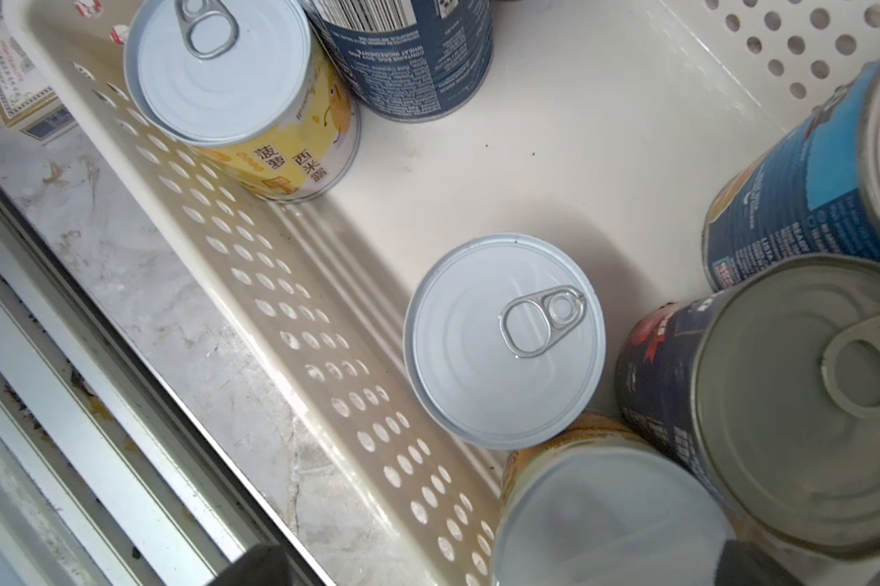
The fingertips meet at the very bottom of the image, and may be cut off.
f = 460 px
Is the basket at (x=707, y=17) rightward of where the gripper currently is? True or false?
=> true
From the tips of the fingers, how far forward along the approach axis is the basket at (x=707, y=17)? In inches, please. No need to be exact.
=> 8 inches
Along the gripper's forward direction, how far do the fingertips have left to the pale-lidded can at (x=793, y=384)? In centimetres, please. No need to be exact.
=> 4 centimetres
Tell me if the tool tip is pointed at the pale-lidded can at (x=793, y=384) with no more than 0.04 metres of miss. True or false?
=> false
